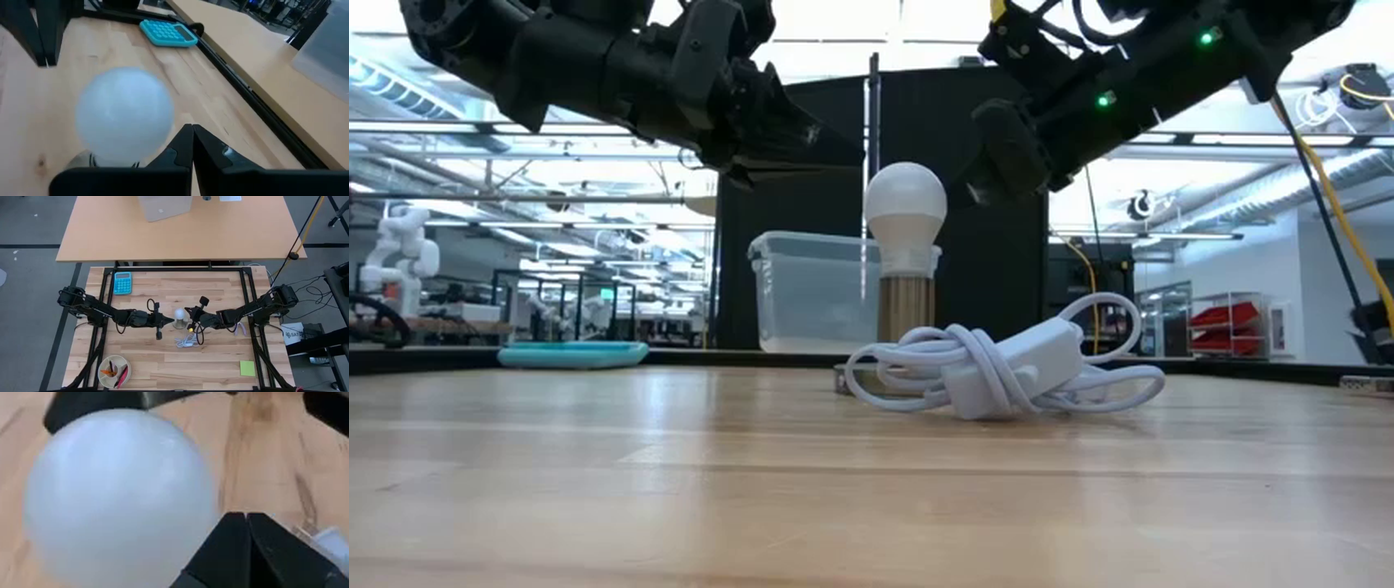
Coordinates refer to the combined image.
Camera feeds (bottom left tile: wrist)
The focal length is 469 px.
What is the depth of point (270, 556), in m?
0.080
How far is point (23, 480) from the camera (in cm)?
37.7
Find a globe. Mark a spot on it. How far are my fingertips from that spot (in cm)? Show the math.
Where the fingertips would meet: pixel (253, 535), depth ≈ 11.0 cm
Globe: pixel (121, 503), depth ≈ 12.3 cm
Forward = object depth - fingertip depth = 12.3 - 11.0 = 1.3 cm
Right of the fingertips ≈ -3.3 cm
Down from the fingertips ≈ -0.6 cm
Distance = sqrt(forward^2 + right^2 + down^2) = sqrt(1.3^2 + (-3.3)^2 + (-0.6)^2) = 3.6 cm
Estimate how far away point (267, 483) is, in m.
0.355
